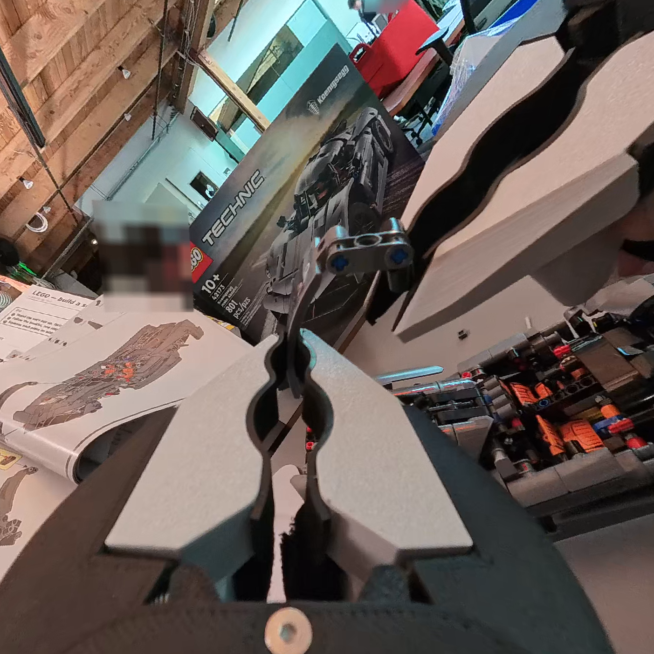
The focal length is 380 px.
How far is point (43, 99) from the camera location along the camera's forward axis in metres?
4.614

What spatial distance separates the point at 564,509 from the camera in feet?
0.642

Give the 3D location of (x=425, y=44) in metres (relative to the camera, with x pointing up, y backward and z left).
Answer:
(1.449, -2.267, -0.483)

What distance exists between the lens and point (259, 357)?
0.112 m

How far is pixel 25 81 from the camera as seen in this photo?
367.7cm

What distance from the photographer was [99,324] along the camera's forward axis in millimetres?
419

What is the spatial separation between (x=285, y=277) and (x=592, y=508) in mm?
428

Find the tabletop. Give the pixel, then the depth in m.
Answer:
(643, 628), 0.164 m

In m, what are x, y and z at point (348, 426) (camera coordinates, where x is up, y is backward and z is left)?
(-0.024, -0.087, -0.004)

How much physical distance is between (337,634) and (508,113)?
14.3 centimetres

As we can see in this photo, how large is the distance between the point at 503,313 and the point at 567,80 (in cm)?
26.3

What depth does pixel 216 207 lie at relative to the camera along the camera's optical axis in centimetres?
49.2

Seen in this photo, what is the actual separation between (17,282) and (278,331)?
537.5cm

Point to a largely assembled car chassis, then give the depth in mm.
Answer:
(580, 410), 235 mm

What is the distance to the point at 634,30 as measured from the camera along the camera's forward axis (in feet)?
0.431

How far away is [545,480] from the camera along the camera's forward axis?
0.629 ft
